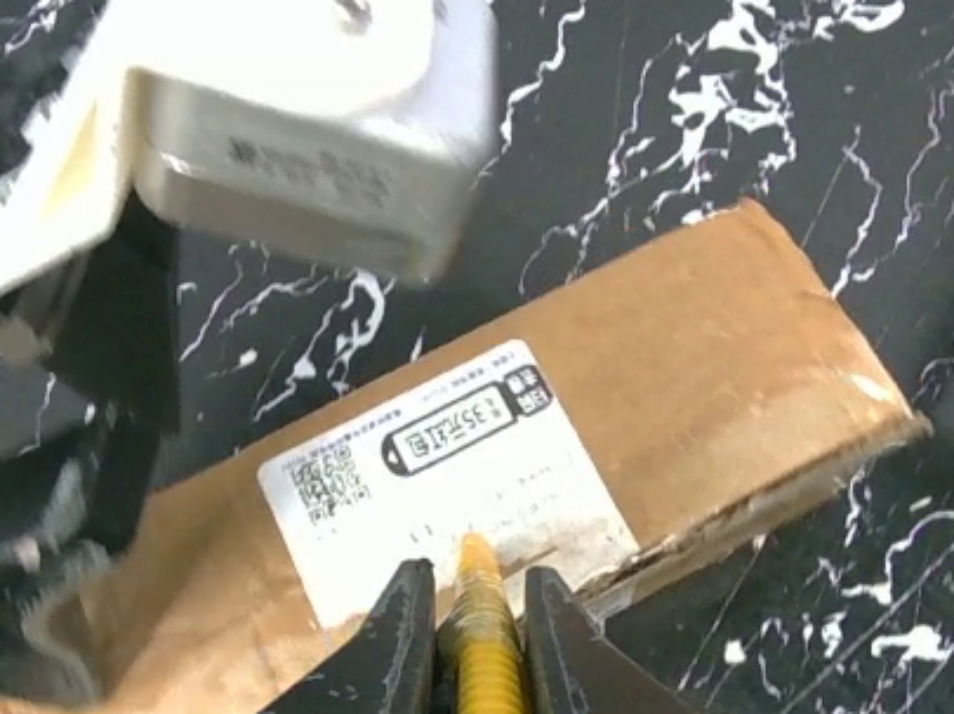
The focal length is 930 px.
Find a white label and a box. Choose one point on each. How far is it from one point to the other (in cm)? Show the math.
White label: pixel (474, 451), depth ≈ 22.6 cm
Box: pixel (674, 404), depth ≈ 22.7 cm
Difference across the image ≈ 5.0 cm
Depth difference = 22.7 − 22.6 = 0.1 cm
Distance = √(difference across the image² + depth difference²) = √(5.0² + 0.1²) = 5.0 cm
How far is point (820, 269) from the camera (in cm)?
31.6
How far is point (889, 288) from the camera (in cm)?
31.2
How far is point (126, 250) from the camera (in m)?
0.21
